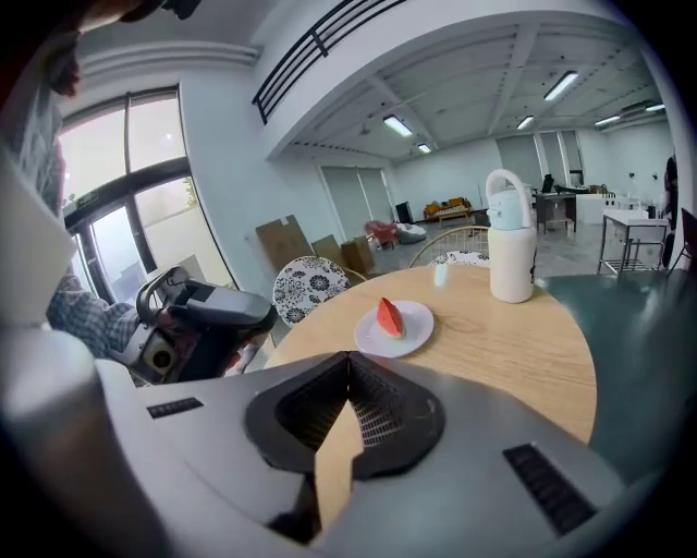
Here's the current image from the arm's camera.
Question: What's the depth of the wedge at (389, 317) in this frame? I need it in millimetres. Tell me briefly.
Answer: Along the camera's viewing axis, the wedge at (389, 317) is 258 mm out.

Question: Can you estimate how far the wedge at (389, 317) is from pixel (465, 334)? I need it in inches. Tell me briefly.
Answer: Measured in 3D, the distance from pixel (465, 334) to the wedge at (389, 317) is 4.8 in.

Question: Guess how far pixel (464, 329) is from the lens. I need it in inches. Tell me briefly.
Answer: The distance between the lens and pixel (464, 329) is 8.5 in.

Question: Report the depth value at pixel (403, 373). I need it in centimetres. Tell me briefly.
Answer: Pixel (403, 373) has a depth from the camera of 7.4 cm.

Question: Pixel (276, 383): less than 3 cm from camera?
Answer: no

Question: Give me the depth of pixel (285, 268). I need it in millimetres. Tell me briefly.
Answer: Pixel (285, 268) is at a depth of 766 mm.

